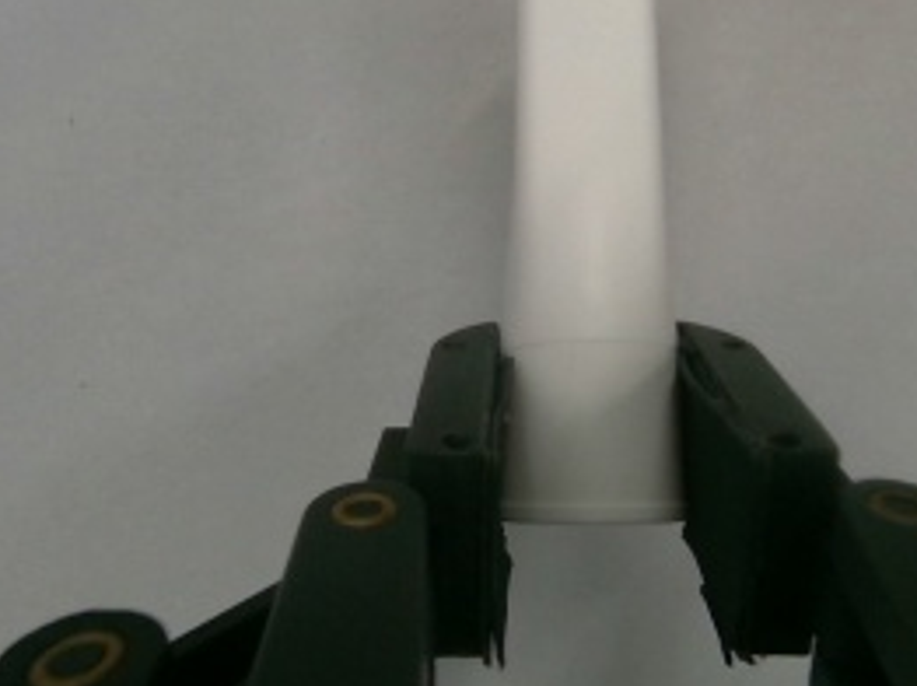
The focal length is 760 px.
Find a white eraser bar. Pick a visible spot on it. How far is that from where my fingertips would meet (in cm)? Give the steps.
Where the fingertips would meet: pixel (572, 394), depth ≈ 11.4 cm
White eraser bar: pixel (582, 187), depth ≈ 8.3 cm
Ahead = object depth − fingertip depth = 8.3 − 11.4 = -3.1 cm
Right of the fingertips ≈ -0.1 cm
Down from the fingertips ≈ -2.5 cm
Total distance = √(ahead² + right² + down²) = √((-3.1)² + (-0.1)² + (-2.5)²) = 4.0 cm
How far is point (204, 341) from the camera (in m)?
0.128
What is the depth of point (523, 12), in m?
0.089
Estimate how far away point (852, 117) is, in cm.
14.7
